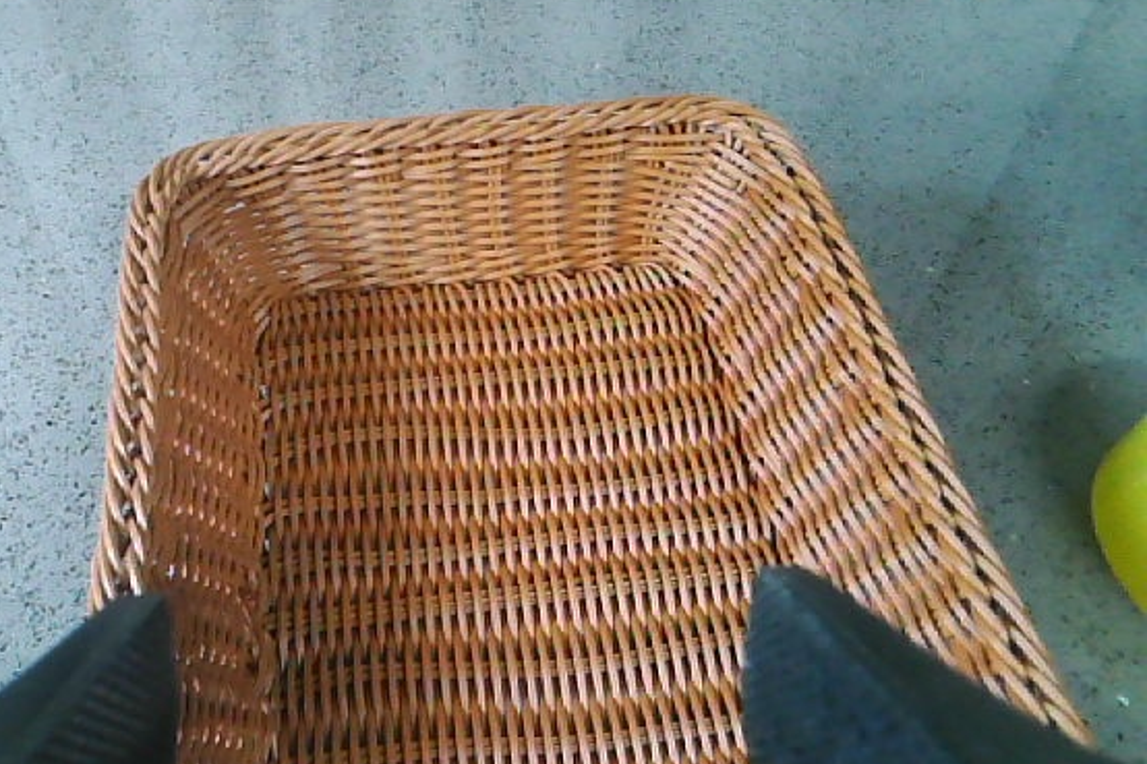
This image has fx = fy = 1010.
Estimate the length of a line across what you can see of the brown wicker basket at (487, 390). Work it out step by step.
True size ≈ 24.3 cm
Opposite edges: (97, 561), (966, 493)
Size in the image = sqrt((966 - 97)^2 + (561 - 493)^2) = 872 px
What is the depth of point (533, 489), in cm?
35.4
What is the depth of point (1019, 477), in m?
0.37
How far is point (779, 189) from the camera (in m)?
0.37
